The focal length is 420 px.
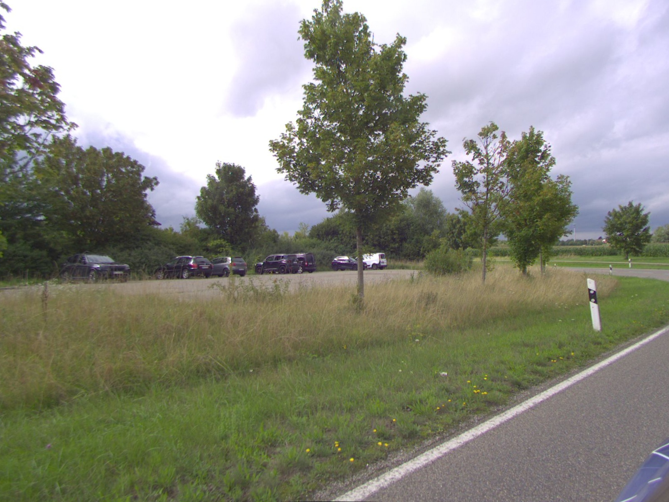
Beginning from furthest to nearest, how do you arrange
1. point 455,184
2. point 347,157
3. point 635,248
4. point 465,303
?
point 635,248
point 455,184
point 465,303
point 347,157

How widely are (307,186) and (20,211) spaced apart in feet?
82.6

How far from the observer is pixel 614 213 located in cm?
6144

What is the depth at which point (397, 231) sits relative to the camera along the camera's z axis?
184 ft

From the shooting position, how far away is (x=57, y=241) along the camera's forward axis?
94.5ft

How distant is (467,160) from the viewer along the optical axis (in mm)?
16043

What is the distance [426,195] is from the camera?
59389 millimetres

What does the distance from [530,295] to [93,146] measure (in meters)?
31.1

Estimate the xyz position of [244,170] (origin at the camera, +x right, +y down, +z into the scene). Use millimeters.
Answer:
(-9511, -8263, 43936)

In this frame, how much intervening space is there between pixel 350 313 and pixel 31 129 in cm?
704

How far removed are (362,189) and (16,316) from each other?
707cm

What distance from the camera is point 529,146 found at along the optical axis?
2056 cm

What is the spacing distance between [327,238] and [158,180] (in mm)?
26435

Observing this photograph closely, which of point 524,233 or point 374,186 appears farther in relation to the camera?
point 524,233

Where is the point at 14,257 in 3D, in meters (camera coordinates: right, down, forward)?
(-18.31, 0.32, 23.68)

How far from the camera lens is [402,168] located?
977 cm

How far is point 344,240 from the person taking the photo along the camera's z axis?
55.2 m

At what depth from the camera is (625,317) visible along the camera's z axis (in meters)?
9.23

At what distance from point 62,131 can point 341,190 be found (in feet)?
18.3

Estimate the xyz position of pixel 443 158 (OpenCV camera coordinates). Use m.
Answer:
(2.62, -2.14, 9.96)

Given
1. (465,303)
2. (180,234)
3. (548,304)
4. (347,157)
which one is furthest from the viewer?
(180,234)

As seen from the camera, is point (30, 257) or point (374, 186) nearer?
point (374, 186)

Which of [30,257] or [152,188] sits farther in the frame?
[152,188]
